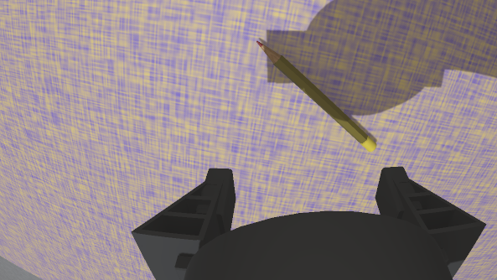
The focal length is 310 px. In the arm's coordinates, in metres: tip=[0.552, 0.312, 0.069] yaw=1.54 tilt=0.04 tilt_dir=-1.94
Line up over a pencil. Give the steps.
Pencil: pixel (318, 97)
Spot straight below the gripper: (303, 94)
Offset right in the picture ~ 0.010 m
Offset up in the picture ~ 0.001 m
Picture right, in the arm's axes = (cos(yaw), sin(yaw)) = (cos(1.54), sin(1.54)) = (0.031, 1.000)
Picture up, in the arm's axes = (-sin(yaw), cos(yaw)) = (-1.000, 0.031)
Move = offset right * picture right + offset up * picture up = 0.010 * (0.031, 1.000) + 0.001 * (-1.000, 0.031) = (-0.001, 0.010) m
Target = tip + move = (0.552, 0.312) + (-0.001, 0.010) = (0.551, 0.322) m
Length of the move = sqrt((-0.001)**2 + 0.010**2) = 0.010 m
Lined up to begin with (within 0.02 m)? 0.010 < 0.02, so yes
